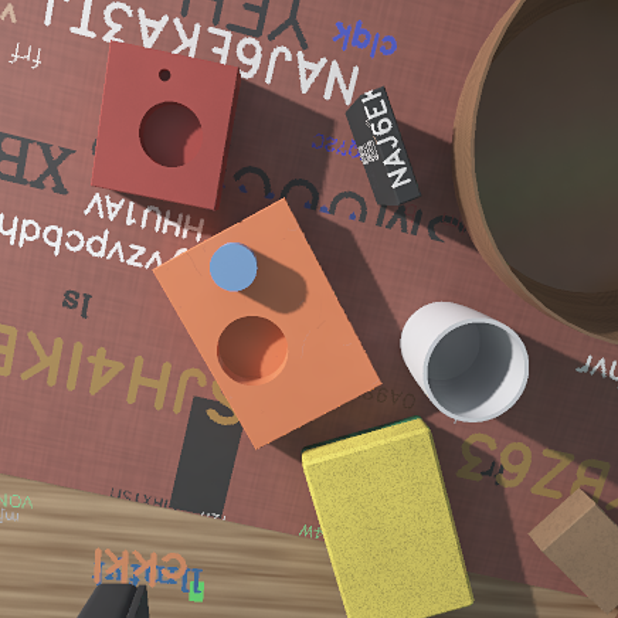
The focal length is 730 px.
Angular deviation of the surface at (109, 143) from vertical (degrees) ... 90 degrees
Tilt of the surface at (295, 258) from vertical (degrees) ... 90 degrees
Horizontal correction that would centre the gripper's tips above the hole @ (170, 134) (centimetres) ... 11.4 centimeters
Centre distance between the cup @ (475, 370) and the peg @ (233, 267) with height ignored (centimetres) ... 12.4 centimeters
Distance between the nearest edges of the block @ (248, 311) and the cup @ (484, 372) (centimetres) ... 1.6 centimeters
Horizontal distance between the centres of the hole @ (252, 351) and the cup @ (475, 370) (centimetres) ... 10.7 centimeters
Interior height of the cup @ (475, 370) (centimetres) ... 6.8 centimeters
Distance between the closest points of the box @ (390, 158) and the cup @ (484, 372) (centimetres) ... 6.0 centimeters
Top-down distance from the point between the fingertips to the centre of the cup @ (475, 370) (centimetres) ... 8.3 centimeters
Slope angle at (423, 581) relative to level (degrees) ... 0 degrees
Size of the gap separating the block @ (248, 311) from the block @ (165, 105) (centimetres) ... 1.1 centimeters
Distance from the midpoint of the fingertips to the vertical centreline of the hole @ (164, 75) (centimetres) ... 13.8 centimeters
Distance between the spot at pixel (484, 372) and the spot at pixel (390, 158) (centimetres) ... 13.4 centimeters
